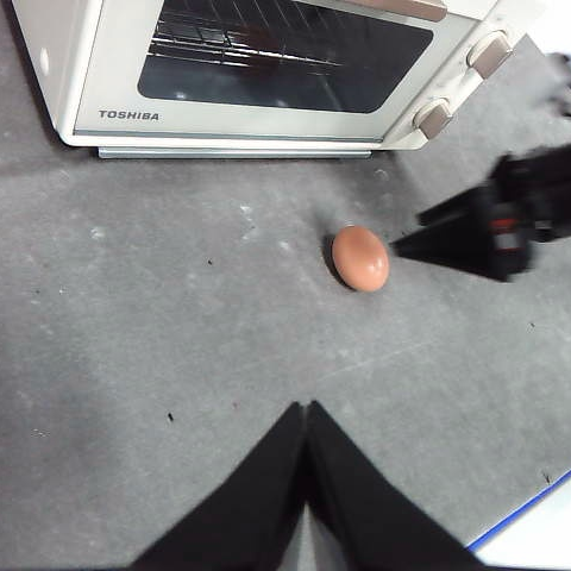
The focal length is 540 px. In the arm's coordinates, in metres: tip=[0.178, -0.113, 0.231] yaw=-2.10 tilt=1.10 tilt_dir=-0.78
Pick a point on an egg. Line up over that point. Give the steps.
Egg: pixel (359, 257)
Going straight down, the gripper lands: below the image
Offset right in the image ≈ 0.134 m
Offset up in the image ≈ 0.249 m
Image right, in the arm's axes = (cos(yaw), sin(yaw)) = (cos(-2.10), sin(-2.10)) = (-0.505, -0.863)
Image up, in the arm's axes = (-sin(yaw), cos(yaw)) = (0.863, -0.505)
Move = offset right × image right + offset up × image up = 0.134 × (-0.505, -0.863) + 0.249 × (0.863, -0.505) = (0.147, -0.241) m
Goal = tip + move = (0.178, -0.113) + (0.147, -0.241) = (0.325, -0.354) m
Distance to move = √(0.147² + (-0.241)²) = 0.282 m
Already lined up (within 0.02 m)? 0.282 ≥ 0.02, so no
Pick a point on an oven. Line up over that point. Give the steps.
Oven: pixel (96, 71)
Going straight down, the gripper lands: below the image
Offset right in the image ≈ -0.090 m
Offset up in the image ≈ 0.251 m
Image right, in the arm's axes = (cos(yaw), sin(yaw)) = (cos(-2.10), sin(-2.10)) = (-0.505, -0.863)
Image up, in the arm's axes = (-sin(yaw), cos(yaw)) = (0.863, -0.505)
Move = offset right × image right + offset up × image up = -0.090 × (-0.505, -0.863) + 0.251 × (0.863, -0.505) = (0.262, -0.049) m
Goal = tip + move = (0.178, -0.113) + (0.262, -0.049) = (0.440, -0.162) m
Distance to move = √(0.262² + (-0.049)²) = 0.267 m
Already lined up (within 0.02 m)? 0.267 ≥ 0.02, so no
